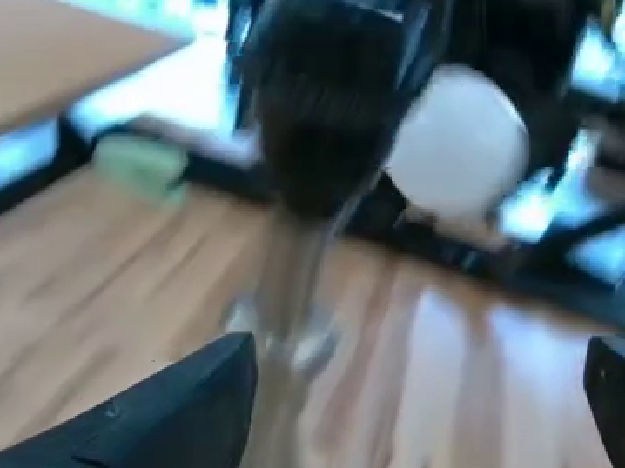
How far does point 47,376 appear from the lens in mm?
461

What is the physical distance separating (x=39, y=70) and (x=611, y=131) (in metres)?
0.721

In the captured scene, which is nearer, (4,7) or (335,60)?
(335,60)

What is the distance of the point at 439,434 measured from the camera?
1.578 feet

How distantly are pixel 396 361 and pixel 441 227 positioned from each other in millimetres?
244

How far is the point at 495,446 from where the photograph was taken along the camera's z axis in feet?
1.578

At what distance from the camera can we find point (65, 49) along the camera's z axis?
2.792 feet

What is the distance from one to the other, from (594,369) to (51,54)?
2.895ft

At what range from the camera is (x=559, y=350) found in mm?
623

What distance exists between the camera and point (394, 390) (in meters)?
0.515

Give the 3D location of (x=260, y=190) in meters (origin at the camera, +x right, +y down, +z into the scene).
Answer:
(-0.068, -0.058, 0.769)

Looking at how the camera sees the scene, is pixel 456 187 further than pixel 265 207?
No

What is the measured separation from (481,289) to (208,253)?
13.37 inches

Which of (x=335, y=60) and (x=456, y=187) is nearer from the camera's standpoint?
(x=335, y=60)

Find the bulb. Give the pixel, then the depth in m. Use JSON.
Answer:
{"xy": [455, 140], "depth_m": 0.300}

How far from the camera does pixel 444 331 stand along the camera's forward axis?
611 mm

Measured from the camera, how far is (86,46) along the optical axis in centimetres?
88.5

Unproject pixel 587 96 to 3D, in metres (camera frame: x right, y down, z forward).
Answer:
(0.149, -0.075, 0.298)
